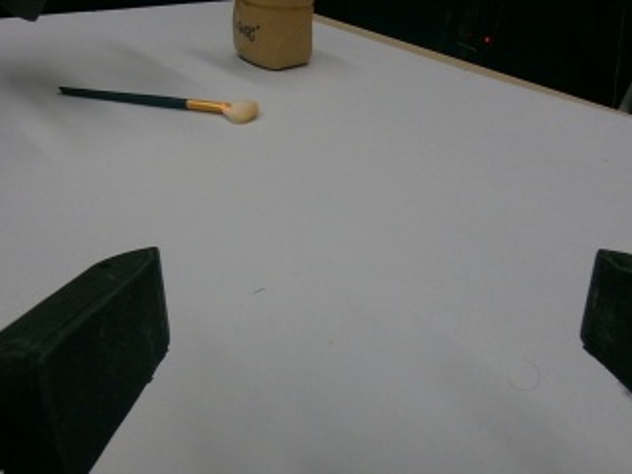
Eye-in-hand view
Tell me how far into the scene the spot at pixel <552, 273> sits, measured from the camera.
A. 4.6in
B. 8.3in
B. 8.3in
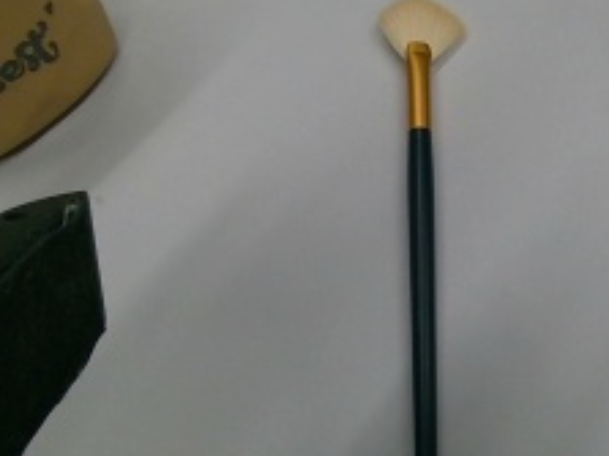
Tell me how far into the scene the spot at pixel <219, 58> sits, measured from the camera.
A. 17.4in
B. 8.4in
B. 8.4in
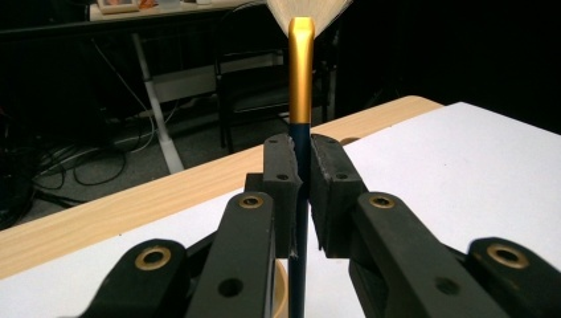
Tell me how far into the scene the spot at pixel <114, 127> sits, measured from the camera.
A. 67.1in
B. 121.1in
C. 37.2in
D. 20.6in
A. 67.1in
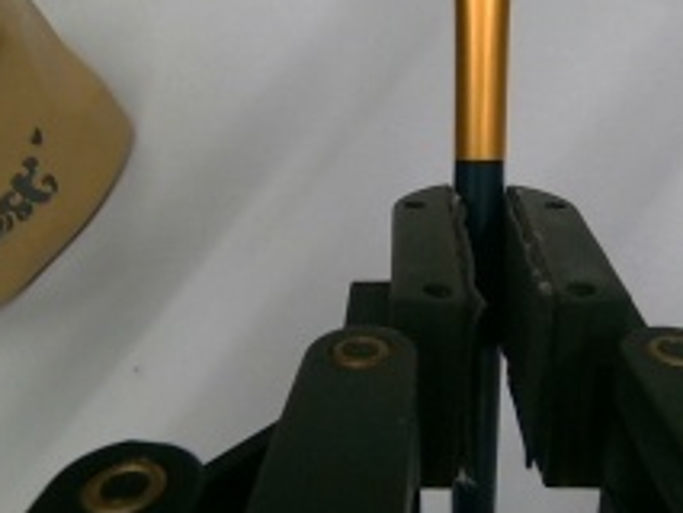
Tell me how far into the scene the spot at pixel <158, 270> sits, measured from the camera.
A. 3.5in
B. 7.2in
B. 7.2in
